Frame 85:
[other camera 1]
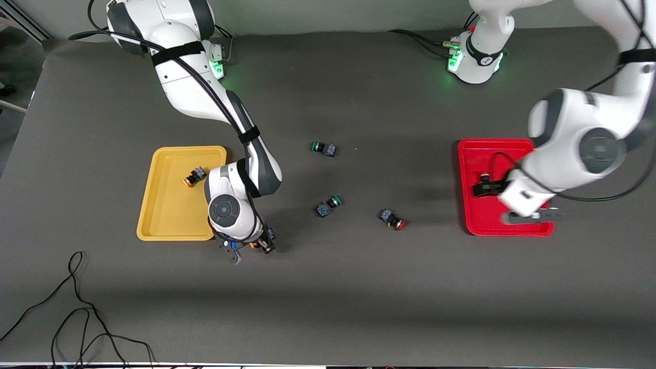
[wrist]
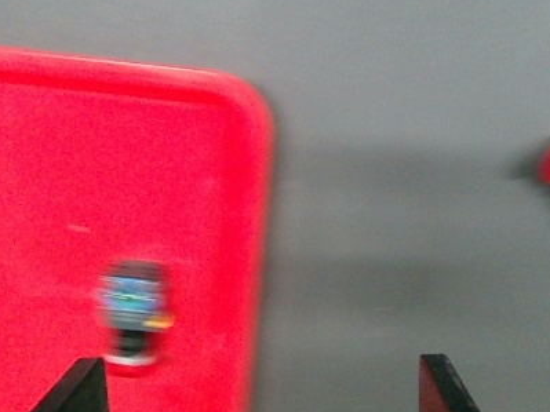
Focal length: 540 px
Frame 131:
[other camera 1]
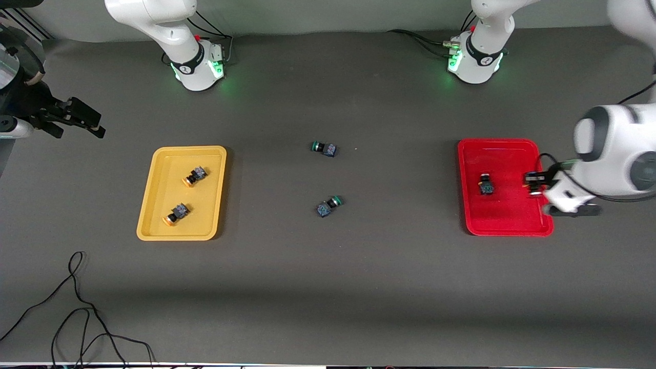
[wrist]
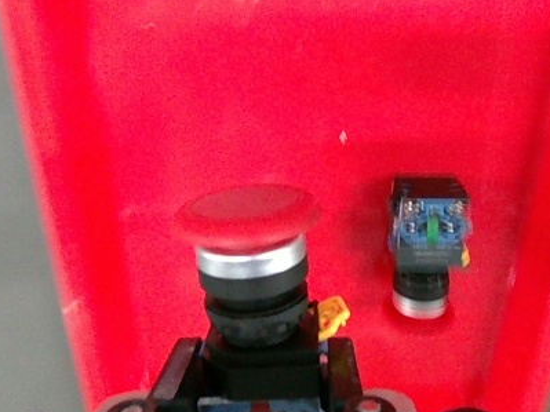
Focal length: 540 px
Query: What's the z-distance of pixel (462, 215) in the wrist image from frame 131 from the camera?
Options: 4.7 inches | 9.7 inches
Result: 9.7 inches
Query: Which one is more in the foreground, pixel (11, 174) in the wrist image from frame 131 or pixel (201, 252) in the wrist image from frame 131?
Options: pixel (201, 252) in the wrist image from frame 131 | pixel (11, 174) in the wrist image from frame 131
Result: pixel (201, 252) in the wrist image from frame 131
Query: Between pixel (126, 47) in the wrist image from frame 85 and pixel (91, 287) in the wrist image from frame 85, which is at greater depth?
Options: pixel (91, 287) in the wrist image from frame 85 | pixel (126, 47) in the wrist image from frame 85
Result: pixel (91, 287) in the wrist image from frame 85
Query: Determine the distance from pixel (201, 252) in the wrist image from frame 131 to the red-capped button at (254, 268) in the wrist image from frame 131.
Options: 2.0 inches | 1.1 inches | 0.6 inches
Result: 0.6 inches
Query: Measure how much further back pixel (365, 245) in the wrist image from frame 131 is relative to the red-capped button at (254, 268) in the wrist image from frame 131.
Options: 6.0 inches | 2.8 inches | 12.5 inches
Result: 6.0 inches
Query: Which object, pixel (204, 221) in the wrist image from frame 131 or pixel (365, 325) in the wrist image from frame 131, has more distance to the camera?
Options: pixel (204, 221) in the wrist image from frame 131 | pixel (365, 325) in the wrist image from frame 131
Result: pixel (365, 325) in the wrist image from frame 131
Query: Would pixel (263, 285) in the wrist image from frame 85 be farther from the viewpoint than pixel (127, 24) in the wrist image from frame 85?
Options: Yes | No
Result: Yes
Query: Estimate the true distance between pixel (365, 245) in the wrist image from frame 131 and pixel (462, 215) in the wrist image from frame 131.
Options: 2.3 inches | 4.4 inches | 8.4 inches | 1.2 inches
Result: 2.3 inches
